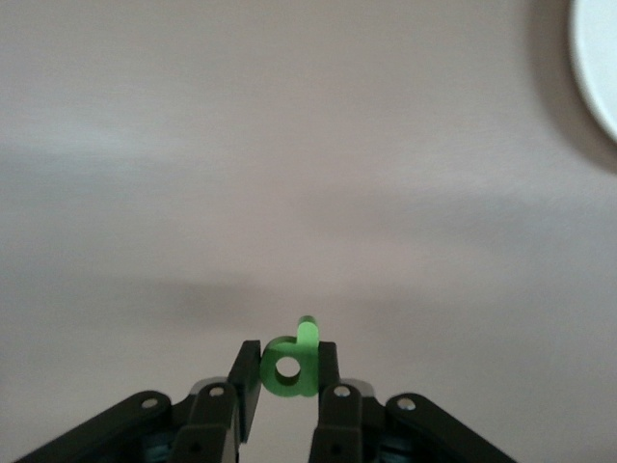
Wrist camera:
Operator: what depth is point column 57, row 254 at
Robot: Estimated at 23.8 centimetres.
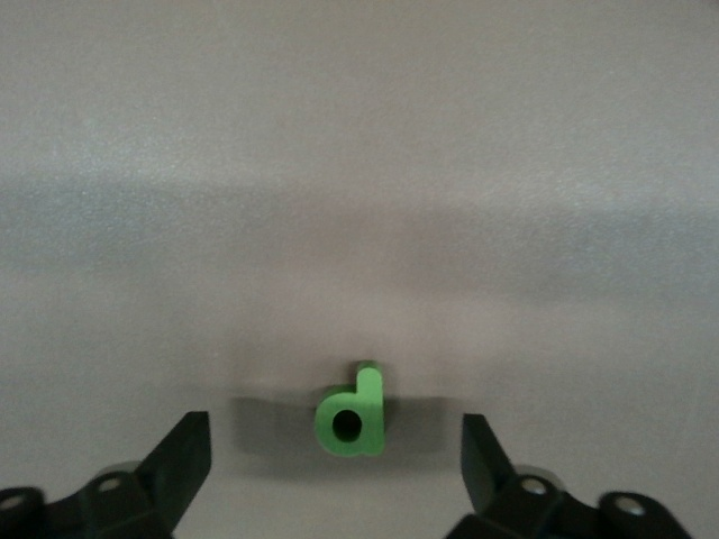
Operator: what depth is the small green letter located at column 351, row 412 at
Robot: Estimated at 15.7 centimetres.
